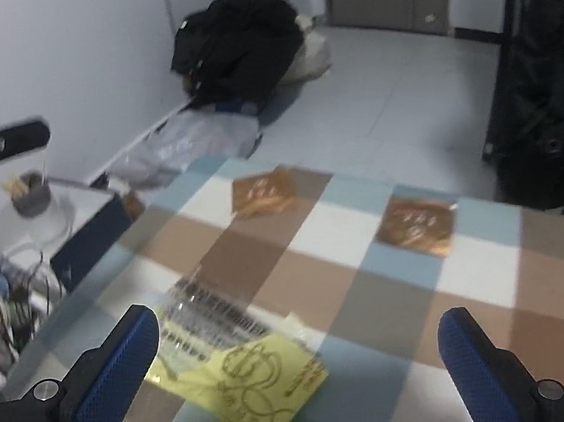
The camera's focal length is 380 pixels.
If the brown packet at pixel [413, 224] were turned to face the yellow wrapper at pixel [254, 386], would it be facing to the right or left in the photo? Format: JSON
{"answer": "left"}
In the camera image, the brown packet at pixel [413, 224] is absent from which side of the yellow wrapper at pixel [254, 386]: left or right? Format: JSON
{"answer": "left"}
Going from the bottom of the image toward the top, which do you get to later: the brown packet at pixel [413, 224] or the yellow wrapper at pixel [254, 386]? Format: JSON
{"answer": "the brown packet"}
